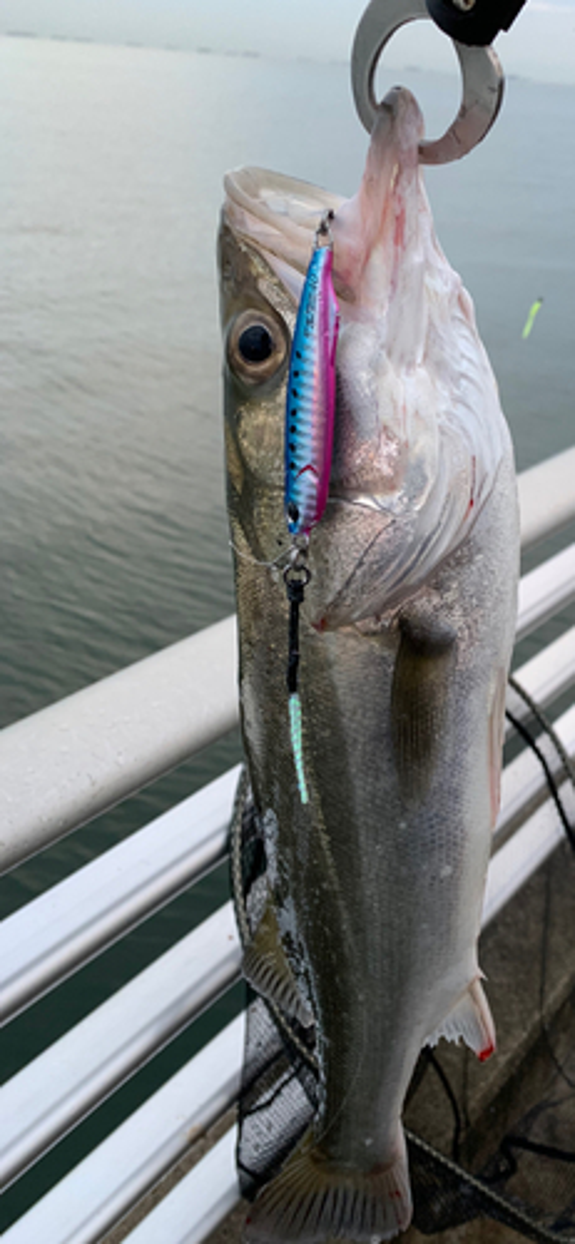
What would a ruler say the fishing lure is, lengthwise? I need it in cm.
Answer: 14.3 centimetres.
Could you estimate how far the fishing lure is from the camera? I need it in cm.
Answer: 34.3 centimetres.
